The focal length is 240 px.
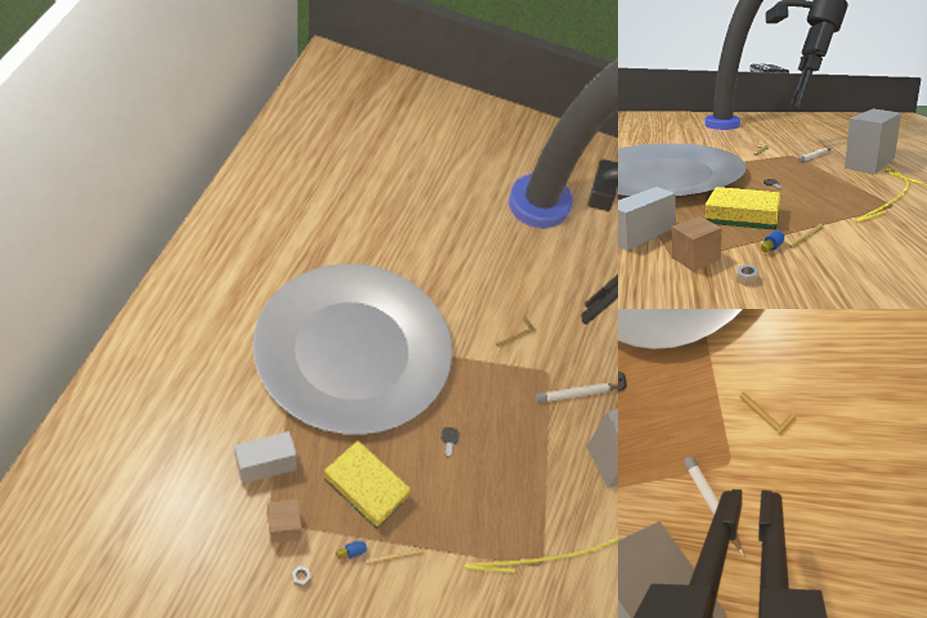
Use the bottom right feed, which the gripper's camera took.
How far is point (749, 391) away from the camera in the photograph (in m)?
0.257

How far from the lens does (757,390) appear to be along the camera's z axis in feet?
0.838

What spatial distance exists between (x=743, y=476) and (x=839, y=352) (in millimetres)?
160

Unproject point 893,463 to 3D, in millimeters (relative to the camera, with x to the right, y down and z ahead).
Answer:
(117, 0, 239)

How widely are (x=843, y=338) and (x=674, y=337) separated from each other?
0.563ft

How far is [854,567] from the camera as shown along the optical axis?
0.822 feet

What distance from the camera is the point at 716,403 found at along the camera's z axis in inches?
10.35

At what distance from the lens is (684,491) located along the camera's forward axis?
0.276m

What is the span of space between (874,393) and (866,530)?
5.36 inches

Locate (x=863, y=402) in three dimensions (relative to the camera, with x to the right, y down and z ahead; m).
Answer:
(0.089, -0.059, 0.240)

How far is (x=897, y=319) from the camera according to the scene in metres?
0.231

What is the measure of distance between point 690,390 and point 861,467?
0.654 ft

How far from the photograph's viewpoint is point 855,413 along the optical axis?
0.241 meters

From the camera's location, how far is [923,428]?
233 millimetres

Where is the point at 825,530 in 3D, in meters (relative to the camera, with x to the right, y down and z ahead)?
(0.054, 0.070, 0.253)

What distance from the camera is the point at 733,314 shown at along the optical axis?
0.237 meters

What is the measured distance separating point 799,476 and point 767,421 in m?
0.066
